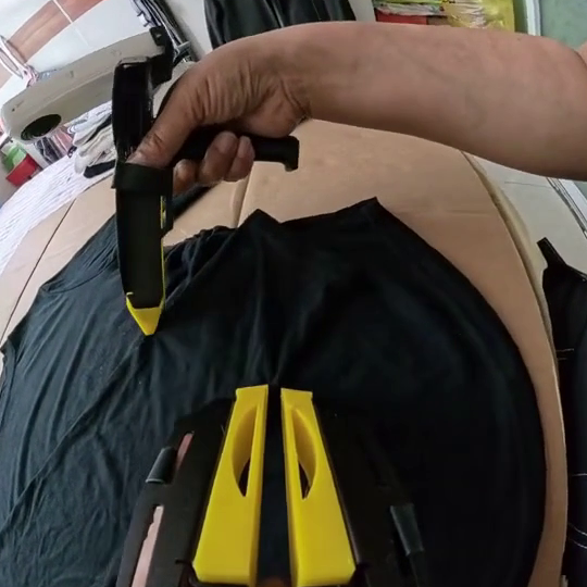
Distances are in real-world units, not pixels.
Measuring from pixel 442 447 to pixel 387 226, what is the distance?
0.674ft

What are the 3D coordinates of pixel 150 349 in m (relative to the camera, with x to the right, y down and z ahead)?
(-0.138, 0.049, 0.274)

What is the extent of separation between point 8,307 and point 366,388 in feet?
2.571

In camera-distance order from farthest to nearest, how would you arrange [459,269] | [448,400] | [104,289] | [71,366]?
1. [104,289]
2. [71,366]
3. [459,269]
4. [448,400]

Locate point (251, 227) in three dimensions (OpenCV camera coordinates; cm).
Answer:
(-4.1, -6.7, 31.3)

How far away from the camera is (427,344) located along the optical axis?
0.721ft

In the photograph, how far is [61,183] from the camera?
1018mm

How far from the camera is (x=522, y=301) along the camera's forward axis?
0.232 metres

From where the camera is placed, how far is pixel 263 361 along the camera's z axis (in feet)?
0.772

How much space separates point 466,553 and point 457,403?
0.102 metres

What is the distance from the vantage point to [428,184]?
343 mm

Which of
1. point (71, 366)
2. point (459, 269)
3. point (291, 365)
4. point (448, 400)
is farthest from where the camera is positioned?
point (71, 366)

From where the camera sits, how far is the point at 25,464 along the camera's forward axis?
24.2 centimetres

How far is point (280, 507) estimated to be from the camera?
169 mm

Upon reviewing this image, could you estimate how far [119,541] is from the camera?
0.165m

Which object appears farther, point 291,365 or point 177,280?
point 177,280

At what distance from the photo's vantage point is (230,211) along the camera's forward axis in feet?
1.286

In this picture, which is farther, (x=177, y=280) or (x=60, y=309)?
(x=60, y=309)

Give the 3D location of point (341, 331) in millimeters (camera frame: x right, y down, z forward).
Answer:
(38, 28, 241)

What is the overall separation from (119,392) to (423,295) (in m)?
0.291

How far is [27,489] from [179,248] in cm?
33.6

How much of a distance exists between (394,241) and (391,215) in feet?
0.133

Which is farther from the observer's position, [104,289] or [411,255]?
[104,289]
